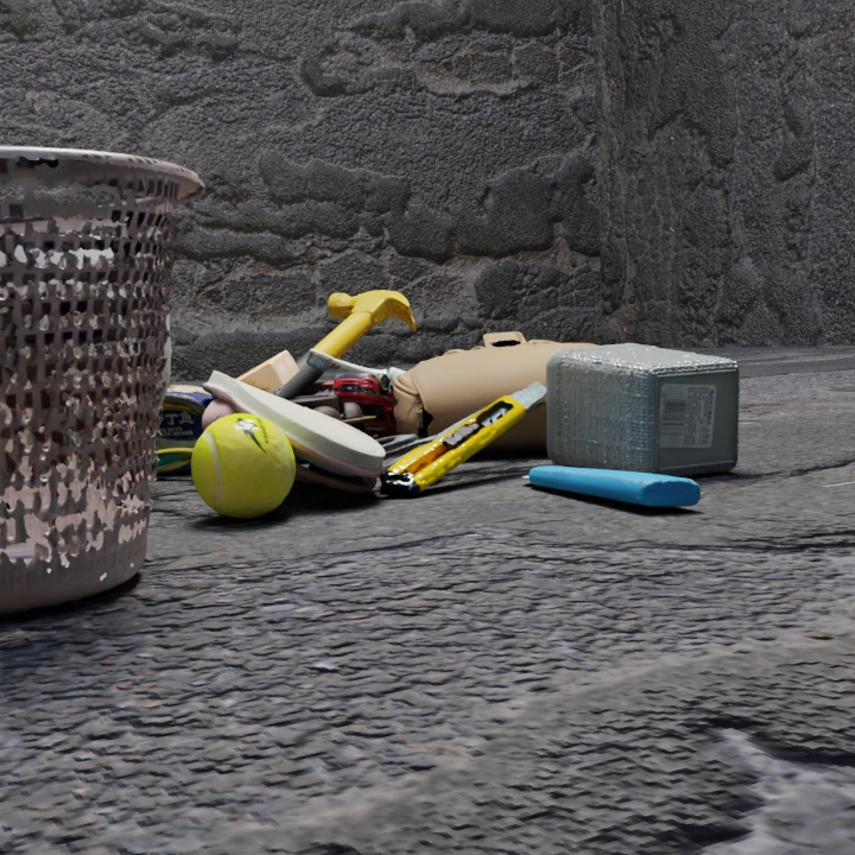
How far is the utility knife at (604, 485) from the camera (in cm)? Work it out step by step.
Edges: (529, 477), (700, 495)
Real size parallel to the image plane ~ 10.8 cm
Size in the image = sqrt((700 - 529)**2 + (495 - 477)**2) = 172 px
Focal length ~ 1090 px
Distance = focal length * real size / size in the image = 1090 * 10.8 / 172 = 68.4 cm
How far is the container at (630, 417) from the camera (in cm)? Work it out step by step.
Edges: (546, 400), (738, 416)
Real size parallel to the image plane ~ 13.8 cm
Size in the image = sqrt((738 - 546)**2 + (416 - 400)**2) = 193 px
Distance = focal length * real size / size in the image = 1090 * 13.8 / 193 = 77.9 cm
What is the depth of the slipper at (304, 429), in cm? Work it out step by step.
Edges: (202, 385), (384, 461)
Real size parallel to the image plane ~ 14.8 cm
Size in the image = sqrt((384 - 202)**2 + (461 - 385)**2) = 197 px
Distance = focal length * real size / size in the image = 1090 * 14.8 / 197 = 81.9 cm
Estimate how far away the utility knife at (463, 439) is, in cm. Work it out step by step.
Edges: (383, 493), (540, 383)
Real size parallel to the image plane ~ 13.8 cm
Size in the image = sqrt((540 - 383)**2 + (493 - 383)**2) = 192 px
Distance = focal length * real size / size in the image = 1090 * 13.8 / 192 = 78.3 cm
